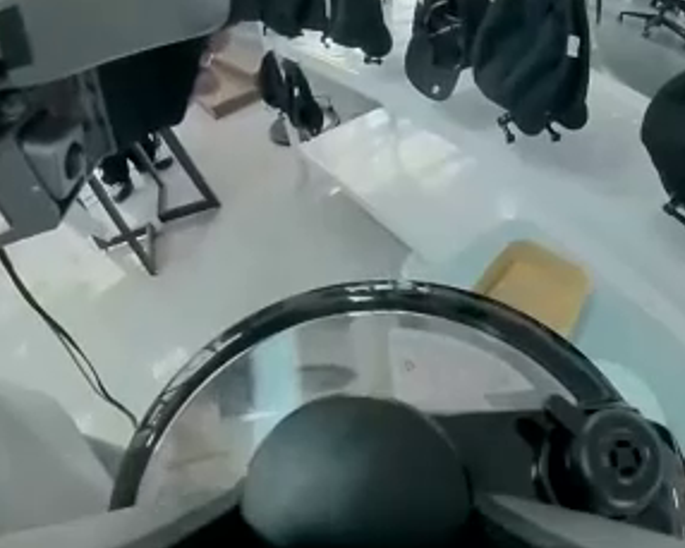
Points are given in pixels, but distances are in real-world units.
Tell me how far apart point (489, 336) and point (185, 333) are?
1361 millimetres

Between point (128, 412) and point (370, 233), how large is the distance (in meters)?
1.159

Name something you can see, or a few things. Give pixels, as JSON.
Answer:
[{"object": "black valve", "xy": [616, 463]}]

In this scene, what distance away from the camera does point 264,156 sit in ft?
6.537

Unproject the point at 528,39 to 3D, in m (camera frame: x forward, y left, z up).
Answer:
(0.437, -0.255, 0.341)

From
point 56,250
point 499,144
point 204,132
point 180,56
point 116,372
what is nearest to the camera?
point 180,56

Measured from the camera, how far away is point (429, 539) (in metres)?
0.075

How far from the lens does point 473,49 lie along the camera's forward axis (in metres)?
0.514

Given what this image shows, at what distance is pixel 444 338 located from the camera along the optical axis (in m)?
0.145

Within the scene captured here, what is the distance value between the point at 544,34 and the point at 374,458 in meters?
0.568

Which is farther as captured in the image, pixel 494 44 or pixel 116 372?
pixel 116 372

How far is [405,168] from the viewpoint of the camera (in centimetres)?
143.4

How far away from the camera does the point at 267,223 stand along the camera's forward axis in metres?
1.629

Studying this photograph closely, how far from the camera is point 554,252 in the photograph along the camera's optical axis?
16.74 inches

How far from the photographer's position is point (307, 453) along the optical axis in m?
0.089

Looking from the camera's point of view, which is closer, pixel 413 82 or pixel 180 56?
pixel 180 56

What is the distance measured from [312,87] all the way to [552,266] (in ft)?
3.777

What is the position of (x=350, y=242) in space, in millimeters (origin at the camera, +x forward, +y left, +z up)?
(1476, -33, 129)
